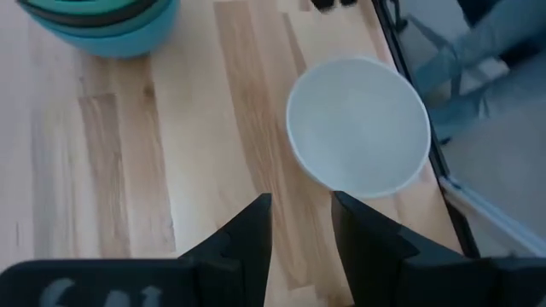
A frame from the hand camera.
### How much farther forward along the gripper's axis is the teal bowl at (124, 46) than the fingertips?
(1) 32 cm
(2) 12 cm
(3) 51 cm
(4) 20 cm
4

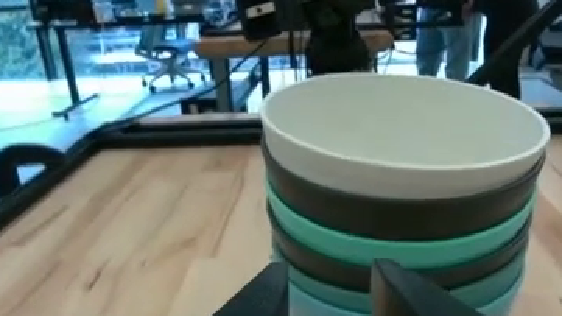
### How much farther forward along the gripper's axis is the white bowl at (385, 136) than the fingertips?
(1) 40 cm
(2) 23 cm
2

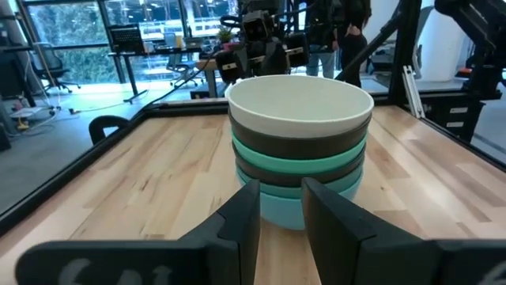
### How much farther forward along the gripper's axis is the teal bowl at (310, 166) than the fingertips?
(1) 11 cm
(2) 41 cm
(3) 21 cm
1

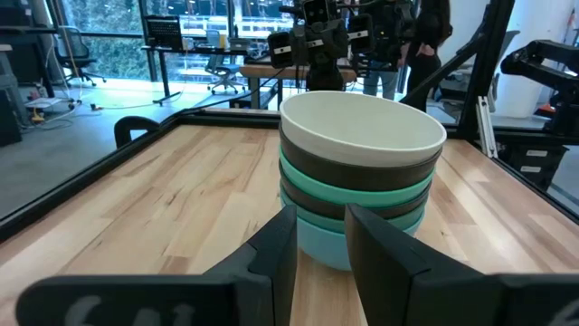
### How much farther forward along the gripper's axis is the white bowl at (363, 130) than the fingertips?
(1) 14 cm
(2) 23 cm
2

